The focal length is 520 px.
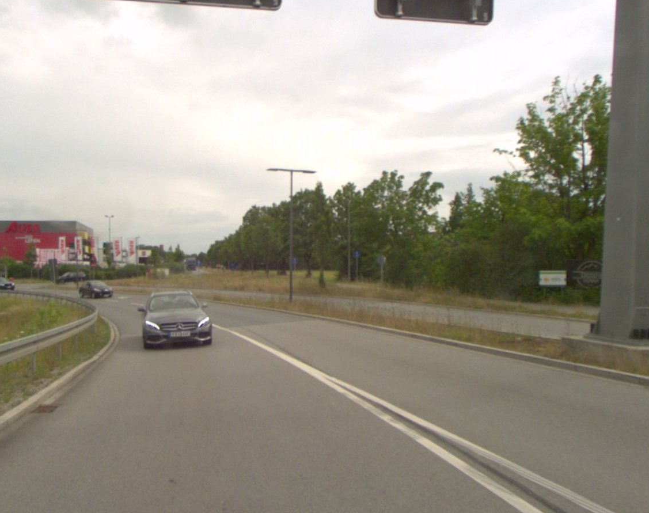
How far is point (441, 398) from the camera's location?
24.5 feet

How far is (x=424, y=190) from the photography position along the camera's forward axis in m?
42.4

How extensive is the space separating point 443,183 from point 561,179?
48.1 ft

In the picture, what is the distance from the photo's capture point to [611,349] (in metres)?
9.32

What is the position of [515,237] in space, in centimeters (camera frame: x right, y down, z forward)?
(864, -77, 2685)

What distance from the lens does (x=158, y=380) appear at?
9213 millimetres

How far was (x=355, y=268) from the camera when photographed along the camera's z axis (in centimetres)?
5371

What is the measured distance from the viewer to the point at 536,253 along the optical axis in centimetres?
2592

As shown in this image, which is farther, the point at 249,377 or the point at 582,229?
the point at 582,229

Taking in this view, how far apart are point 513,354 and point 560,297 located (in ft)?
51.1

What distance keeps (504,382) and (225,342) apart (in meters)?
8.40

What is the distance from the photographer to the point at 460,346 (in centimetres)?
1204

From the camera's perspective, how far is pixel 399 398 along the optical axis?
762cm

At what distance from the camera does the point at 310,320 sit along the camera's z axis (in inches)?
809

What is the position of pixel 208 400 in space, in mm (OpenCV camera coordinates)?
(-1766, 2149, 7513)

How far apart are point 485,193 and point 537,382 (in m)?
28.7

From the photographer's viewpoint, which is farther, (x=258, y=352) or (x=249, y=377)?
(x=258, y=352)

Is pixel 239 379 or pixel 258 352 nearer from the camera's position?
pixel 239 379

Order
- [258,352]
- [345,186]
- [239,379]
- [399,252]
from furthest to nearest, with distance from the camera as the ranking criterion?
[345,186]
[399,252]
[258,352]
[239,379]

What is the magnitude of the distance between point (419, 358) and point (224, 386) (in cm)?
440

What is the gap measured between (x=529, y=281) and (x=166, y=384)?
20.8 m

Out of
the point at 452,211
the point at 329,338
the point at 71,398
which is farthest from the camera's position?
the point at 452,211

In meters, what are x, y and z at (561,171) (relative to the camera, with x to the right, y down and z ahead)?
(10.57, -3.78, 26.95)
